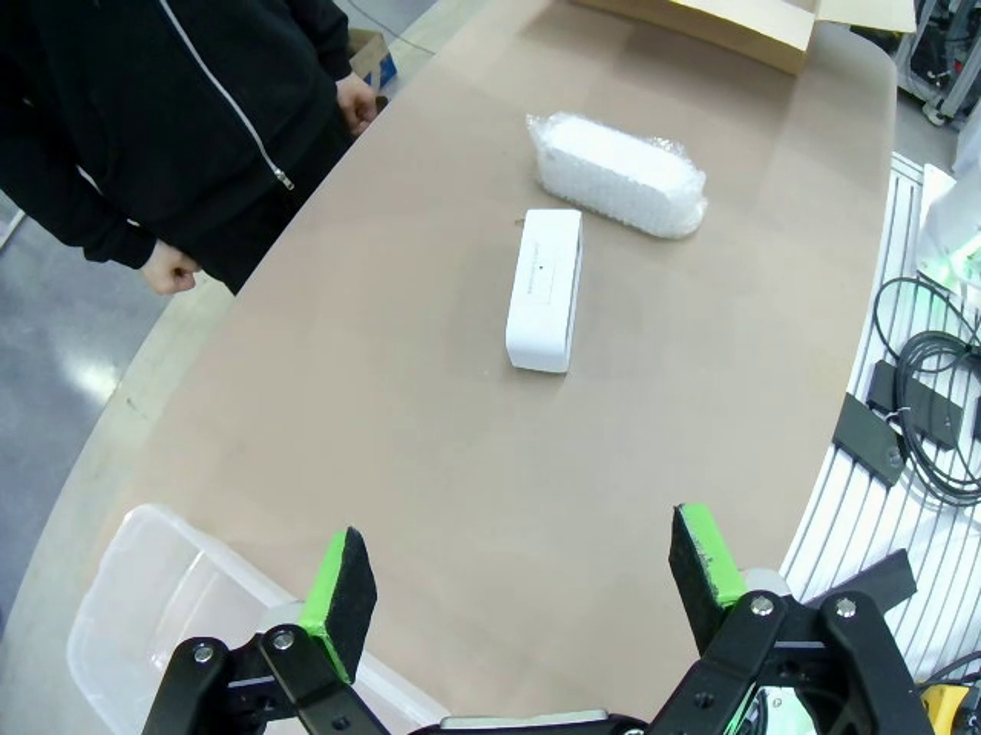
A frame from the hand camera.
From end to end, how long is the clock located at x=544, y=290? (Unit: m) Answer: 0.140 meters
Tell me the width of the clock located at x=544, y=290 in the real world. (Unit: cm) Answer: 5.2 centimeters
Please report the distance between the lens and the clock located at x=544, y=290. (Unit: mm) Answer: 438 millimeters
